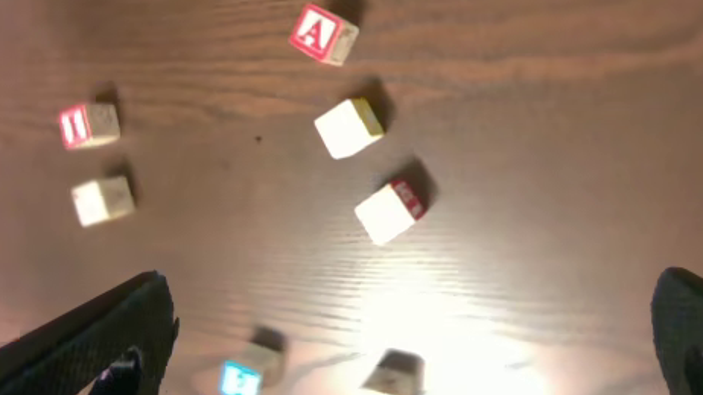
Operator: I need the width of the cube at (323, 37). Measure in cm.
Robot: 4.1 centimeters.
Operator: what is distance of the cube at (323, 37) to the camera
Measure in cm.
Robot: 32.7 centimeters.
